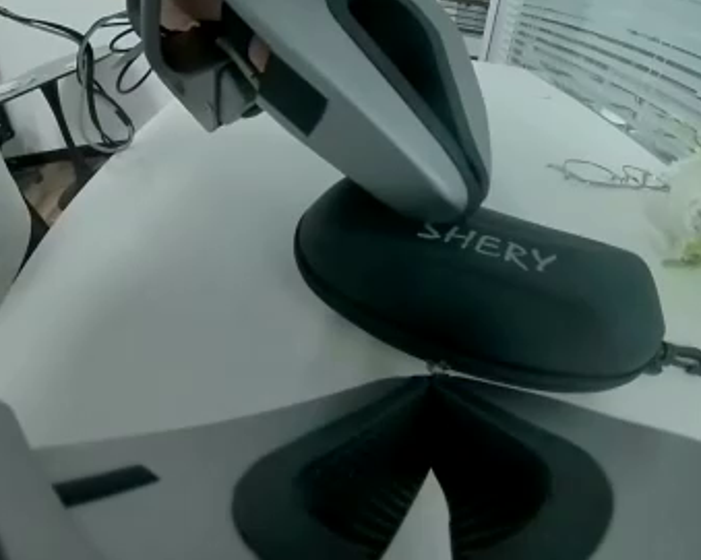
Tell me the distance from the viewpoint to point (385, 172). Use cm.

8.7

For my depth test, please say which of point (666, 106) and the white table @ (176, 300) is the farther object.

point (666, 106)

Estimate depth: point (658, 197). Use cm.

19.6

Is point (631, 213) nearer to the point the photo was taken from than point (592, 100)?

Yep.

